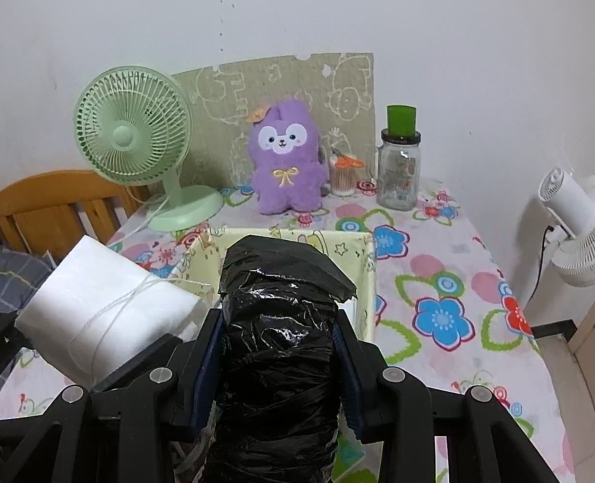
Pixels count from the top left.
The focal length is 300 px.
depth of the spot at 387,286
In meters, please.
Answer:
0.376
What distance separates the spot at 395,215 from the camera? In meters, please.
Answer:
0.517
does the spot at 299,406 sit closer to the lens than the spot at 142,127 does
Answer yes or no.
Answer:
Yes
